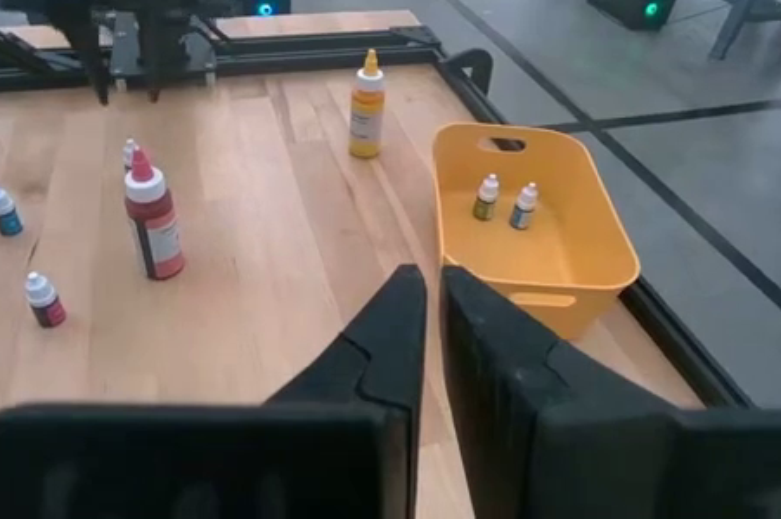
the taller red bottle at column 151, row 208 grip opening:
3.3 centimetres.
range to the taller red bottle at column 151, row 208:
42.0 centimetres.
